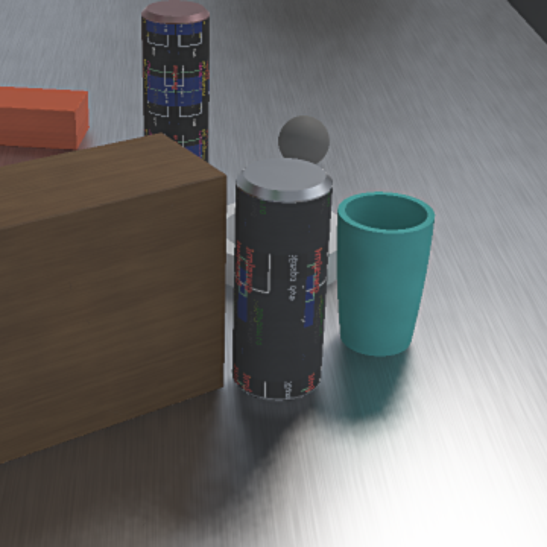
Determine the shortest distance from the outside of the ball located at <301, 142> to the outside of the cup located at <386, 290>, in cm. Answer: 23.0 cm.
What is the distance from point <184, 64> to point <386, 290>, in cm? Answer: 30.2 cm.
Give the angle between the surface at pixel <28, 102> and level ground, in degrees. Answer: 2 degrees.
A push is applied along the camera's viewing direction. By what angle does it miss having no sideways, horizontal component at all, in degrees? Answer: 62 degrees.
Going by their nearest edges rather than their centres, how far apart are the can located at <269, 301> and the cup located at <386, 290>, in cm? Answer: 2.7 cm.
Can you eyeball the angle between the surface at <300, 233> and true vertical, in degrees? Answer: 0 degrees.
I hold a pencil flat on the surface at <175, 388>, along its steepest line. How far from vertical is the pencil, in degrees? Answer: 0 degrees.
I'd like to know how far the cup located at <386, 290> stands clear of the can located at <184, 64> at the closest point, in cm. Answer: 24.4 cm.
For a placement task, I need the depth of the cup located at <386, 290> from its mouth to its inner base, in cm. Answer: 8.5 cm.
